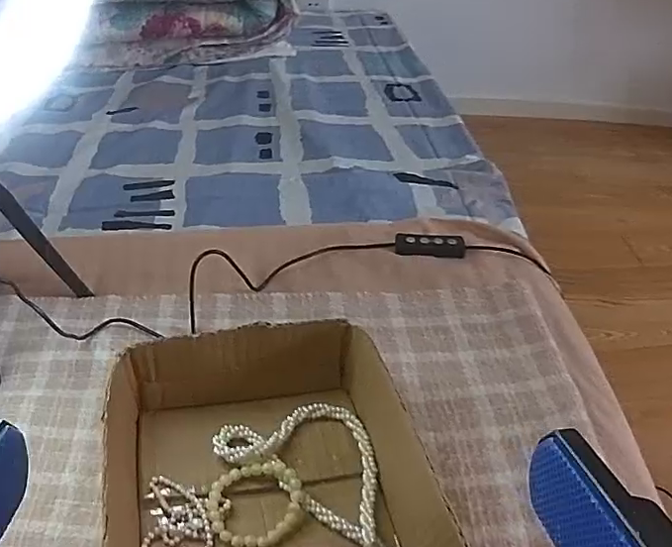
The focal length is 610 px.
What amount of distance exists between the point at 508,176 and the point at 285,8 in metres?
0.694

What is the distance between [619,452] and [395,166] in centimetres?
48.6

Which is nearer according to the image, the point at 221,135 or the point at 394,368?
the point at 394,368

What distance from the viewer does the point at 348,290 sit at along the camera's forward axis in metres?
0.547

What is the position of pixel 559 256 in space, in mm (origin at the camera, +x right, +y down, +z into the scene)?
(461, -32, 1198)

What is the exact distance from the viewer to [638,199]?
1.397 meters

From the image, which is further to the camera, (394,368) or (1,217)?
(1,217)

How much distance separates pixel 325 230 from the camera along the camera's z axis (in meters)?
0.621

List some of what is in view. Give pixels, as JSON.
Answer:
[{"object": "long pearl necklace", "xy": [348, 451]}, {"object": "open cardboard box", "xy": [452, 510]}, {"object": "cream bead bracelet", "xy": [259, 510]}, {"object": "thin pearl strand", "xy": [170, 530]}]

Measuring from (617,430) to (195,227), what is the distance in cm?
46.4

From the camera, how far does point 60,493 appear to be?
14.20 inches

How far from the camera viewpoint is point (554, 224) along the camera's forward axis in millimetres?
1291

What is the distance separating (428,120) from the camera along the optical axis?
0.920 meters

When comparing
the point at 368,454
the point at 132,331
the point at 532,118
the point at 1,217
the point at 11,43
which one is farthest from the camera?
the point at 532,118

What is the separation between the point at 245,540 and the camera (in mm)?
340

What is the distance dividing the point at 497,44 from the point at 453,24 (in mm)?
146

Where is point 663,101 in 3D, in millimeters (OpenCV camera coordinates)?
(1091, -544, 1745)

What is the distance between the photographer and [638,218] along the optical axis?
1.321 metres
